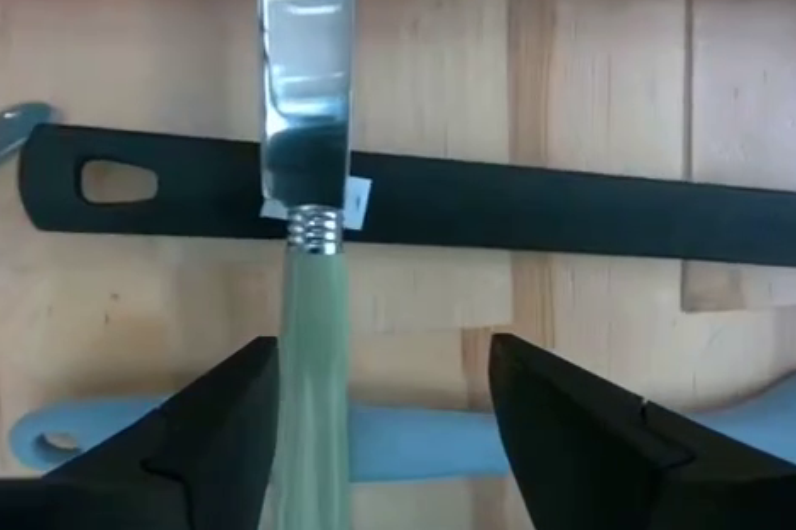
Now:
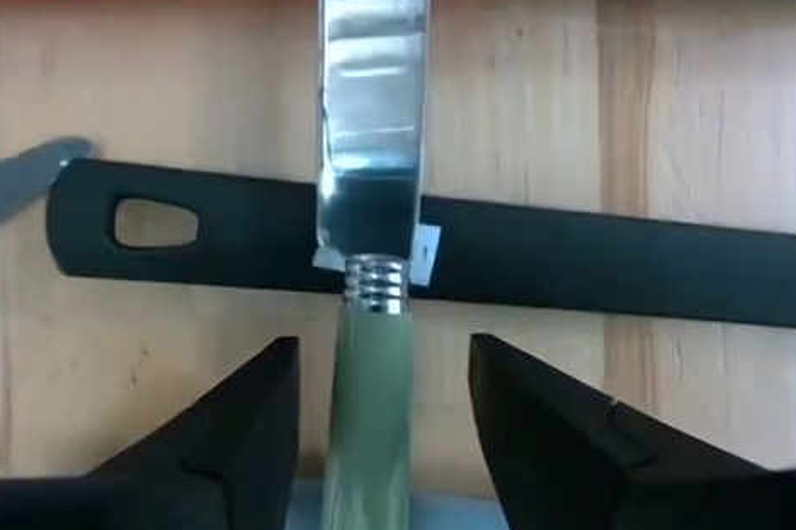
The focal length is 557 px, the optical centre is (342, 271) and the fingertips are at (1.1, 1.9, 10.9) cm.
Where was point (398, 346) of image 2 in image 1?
[333, 282]
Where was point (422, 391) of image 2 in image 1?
[354, 318]
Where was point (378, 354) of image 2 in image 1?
[319, 294]
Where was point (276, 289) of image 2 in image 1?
[228, 237]
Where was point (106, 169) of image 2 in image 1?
[70, 132]
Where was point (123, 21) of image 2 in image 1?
out of view
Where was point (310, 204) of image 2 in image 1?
[255, 162]
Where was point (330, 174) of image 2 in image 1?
[274, 127]
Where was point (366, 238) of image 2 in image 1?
[306, 190]
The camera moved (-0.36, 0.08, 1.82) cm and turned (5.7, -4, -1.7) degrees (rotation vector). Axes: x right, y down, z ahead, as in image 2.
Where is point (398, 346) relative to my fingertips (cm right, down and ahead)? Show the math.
Same point in image 1: (333, 282)
Lens distortion: small
Corrected for the turn = (333, 282) rotated by (-5.7, 4, 1.7) degrees = (371, 338)
Disparity in x = 371 - 398 = -27 px
Pixels from centre = 371 - 342 = 29 px
Depth = (focal length * move right - pixels from centre * move ahead) / disparity = (557 * (-0.36) - 29 * 1.82) / (-27) = (-200.52 - 52.78) / (-27) = -253.3 / (-27) = 9.4 cm
Right of the camera = (x - centre x) * depth / focal length = (398 - 342) * 9.4 / 557 = 0.9 cm
Down from the camera = (y - centre y) * depth / focal length = (346 - 271) * 9.4 / 557 = 1.3 cm
Offset = (right, down, depth) - fingertips = (0.9, 1.3, 9.4) - (1.1, 1.9, 10.9) = (-0.2, -0.6, -1.5) cm
Between the fingers? maybe
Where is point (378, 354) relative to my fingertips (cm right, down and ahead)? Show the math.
Same point in image 1: (319, 294)
Lens distortion: small
Corrected for the turn = (319, 294) rotated by (-5.7, 4, 1.7) degrees = (356, 350)
Disparity in x = 356 - 378 = -22 px
Pixels from centre = 356 - 342 = 14 px
Depth = (focal length * move right - pixels from centre * move ahead) / disparity = (557 * (-0.36) - 14 * 1.82) / (-22) = (-200.52 - 25.48) / (-22) = -226 / (-22) = 10.3 cm
Right of the camera = (x - centre x) * depth / focal length = (378 - 342) * 10.3 / 557 = 0.7 cm
Down from the camera = (y - centre y) * depth / focal length = (354 - 271) * 10.3 / 557 = 1.5 cm
Offset = (right, down, depth) - fingertips = (0.7, 1.5, 10.3) - (1.1, 1.9, 10.9) = (-0.4, -0.4, -0.6) cm
Between the fingers? yes
